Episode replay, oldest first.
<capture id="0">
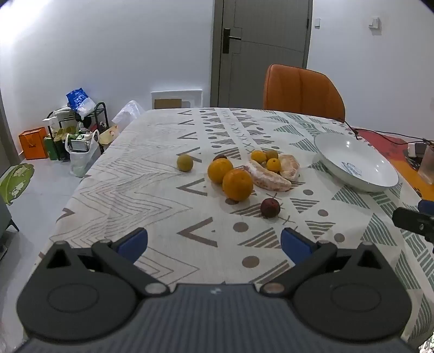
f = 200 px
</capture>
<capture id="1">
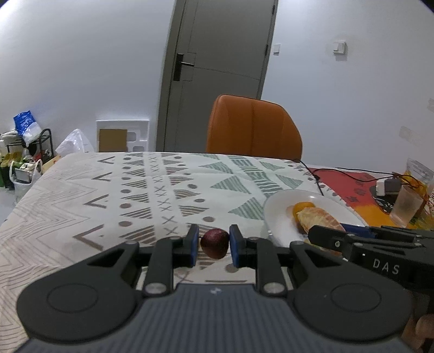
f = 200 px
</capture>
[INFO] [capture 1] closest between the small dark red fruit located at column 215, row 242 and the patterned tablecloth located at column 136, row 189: small dark red fruit
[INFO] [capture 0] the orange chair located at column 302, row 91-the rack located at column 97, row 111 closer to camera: orange chair
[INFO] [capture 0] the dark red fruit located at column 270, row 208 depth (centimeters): 24.5
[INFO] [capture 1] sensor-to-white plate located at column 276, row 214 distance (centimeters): 31.1
